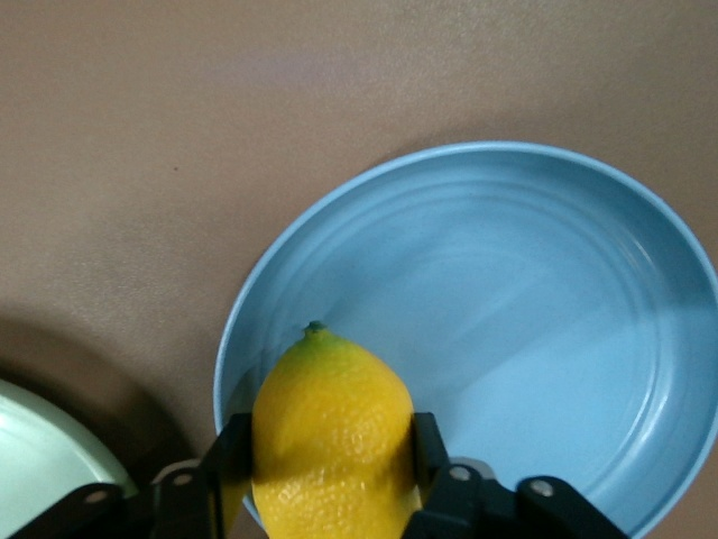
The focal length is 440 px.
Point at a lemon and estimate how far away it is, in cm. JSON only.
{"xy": [332, 472], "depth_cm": 12.5}
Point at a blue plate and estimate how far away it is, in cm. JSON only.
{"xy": [534, 292], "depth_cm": 16.9}
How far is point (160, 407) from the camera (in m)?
0.184
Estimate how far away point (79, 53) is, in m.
0.149
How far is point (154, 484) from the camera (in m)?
0.113
